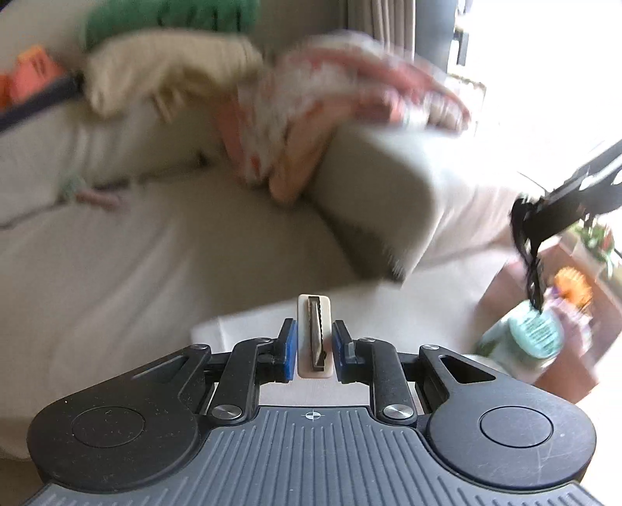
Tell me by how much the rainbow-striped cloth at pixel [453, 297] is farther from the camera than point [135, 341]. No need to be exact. Rainbow-striped cloth not found
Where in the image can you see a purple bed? Purple bed not found
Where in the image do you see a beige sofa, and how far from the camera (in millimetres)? [116, 265], 416 millimetres
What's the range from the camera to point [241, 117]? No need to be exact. 560 millimetres
